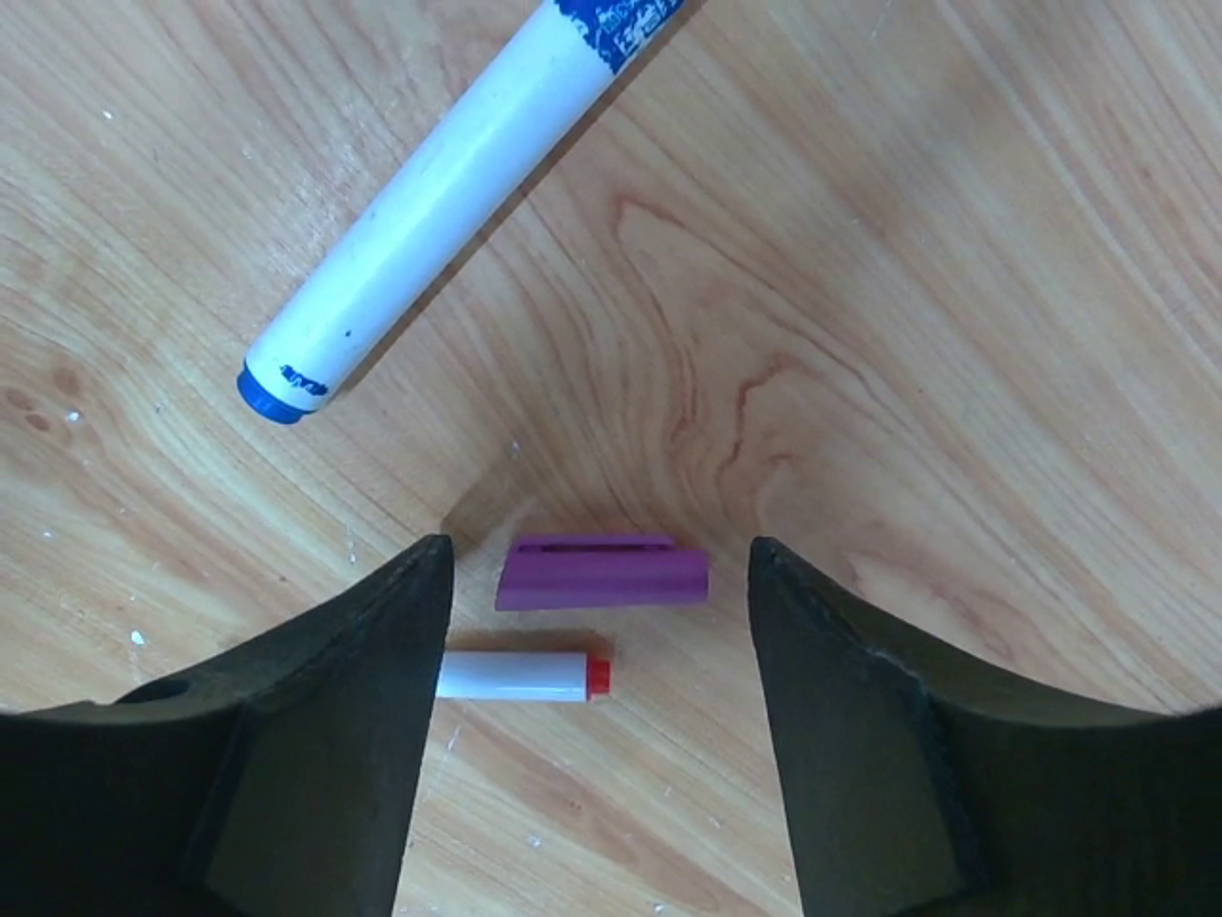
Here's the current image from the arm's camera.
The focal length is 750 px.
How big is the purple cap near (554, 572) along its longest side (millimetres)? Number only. 40
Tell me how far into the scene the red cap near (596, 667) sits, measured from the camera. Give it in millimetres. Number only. 158
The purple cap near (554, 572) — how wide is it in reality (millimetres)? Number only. 14
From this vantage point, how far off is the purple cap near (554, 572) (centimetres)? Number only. 14.5
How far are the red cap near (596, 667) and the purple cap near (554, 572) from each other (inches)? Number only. 1.1
